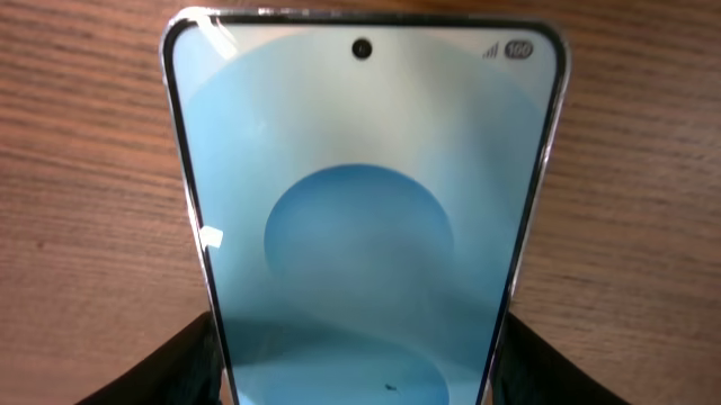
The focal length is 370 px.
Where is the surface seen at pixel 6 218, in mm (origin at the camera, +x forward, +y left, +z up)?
(90, 89, -4)

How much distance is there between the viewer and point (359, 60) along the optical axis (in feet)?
0.219

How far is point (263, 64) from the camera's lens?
68mm

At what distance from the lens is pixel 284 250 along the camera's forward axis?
0.278ft

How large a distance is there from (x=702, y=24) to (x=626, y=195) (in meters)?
0.034

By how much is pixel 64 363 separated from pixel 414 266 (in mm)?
115

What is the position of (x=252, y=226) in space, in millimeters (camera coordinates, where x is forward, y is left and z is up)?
(82, 24, -5)

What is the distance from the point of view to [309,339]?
94 millimetres

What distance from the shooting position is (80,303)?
0.102 metres

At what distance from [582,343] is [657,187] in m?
0.048

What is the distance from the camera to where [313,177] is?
0.077 m

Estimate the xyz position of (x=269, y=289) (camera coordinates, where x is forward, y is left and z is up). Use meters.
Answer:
(0.089, 0.022, -0.021)

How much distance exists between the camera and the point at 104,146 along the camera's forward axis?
8.1 cm

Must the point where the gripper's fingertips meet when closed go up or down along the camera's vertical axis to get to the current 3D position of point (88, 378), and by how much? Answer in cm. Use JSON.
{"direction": "down", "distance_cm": 2.3}

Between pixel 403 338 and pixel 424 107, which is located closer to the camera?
pixel 424 107

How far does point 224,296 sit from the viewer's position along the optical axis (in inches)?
3.52

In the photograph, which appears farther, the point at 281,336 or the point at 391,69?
the point at 281,336

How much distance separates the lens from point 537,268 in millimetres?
90

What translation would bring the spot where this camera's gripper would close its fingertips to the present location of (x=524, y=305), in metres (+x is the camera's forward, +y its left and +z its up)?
(0.000, -0.044, 0.007)

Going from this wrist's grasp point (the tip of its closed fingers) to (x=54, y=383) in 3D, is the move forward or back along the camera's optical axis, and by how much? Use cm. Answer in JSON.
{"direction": "forward", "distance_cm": 2.3}

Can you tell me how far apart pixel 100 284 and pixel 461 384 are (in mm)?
101

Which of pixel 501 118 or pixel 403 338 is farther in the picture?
pixel 403 338

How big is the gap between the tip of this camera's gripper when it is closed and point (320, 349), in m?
0.011

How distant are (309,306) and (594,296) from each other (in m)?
0.073

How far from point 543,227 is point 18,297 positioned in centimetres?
14.2
